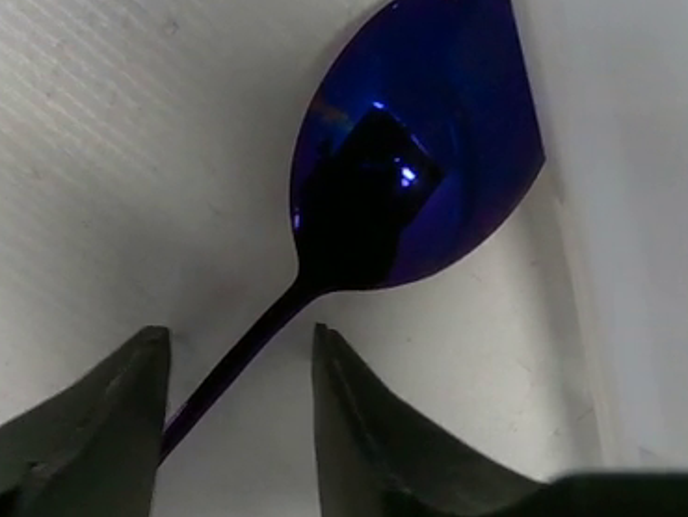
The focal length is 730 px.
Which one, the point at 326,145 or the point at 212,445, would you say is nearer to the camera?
the point at 326,145

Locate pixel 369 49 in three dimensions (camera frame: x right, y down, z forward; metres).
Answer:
(0.004, -0.033, 0.117)

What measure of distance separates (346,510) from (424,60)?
2.70 inches

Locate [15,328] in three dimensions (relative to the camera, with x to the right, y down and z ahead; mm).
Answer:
(-69, 15, 147)

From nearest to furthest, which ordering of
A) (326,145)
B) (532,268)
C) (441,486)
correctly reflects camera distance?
1. (441,486)
2. (326,145)
3. (532,268)

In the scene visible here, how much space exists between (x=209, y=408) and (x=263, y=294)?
26mm

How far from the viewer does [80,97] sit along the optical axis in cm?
12.7

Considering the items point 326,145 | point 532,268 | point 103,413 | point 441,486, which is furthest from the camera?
point 532,268

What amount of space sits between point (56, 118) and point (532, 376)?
0.351 feet

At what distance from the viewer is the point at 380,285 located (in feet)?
0.417

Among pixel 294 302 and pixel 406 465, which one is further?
pixel 294 302

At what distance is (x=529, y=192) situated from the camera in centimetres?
13.7

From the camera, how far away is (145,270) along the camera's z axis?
142mm

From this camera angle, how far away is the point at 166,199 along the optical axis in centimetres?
13.6

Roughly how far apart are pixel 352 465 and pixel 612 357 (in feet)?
0.167

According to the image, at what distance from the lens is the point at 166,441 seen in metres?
0.153

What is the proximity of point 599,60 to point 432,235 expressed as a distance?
0.042m

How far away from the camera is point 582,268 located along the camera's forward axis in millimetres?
112

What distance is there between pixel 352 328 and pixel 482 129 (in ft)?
0.163

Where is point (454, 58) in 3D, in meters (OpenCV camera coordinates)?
(0.017, -0.031, 0.117)

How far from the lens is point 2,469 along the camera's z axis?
0.074 m

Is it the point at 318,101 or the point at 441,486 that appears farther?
the point at 318,101

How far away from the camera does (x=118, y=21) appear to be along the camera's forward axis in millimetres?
121
